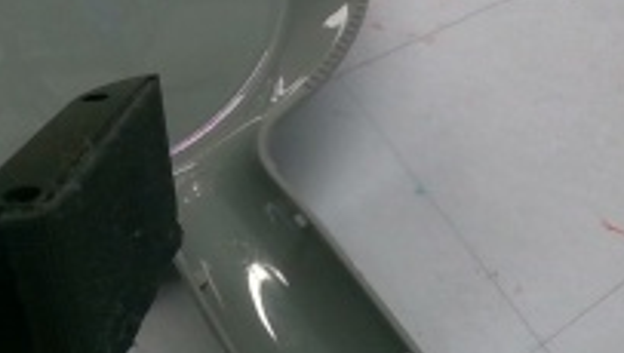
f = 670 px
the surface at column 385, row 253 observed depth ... 17 cm.
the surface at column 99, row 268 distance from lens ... 8 cm.
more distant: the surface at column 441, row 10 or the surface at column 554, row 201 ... The surface at column 441, row 10.
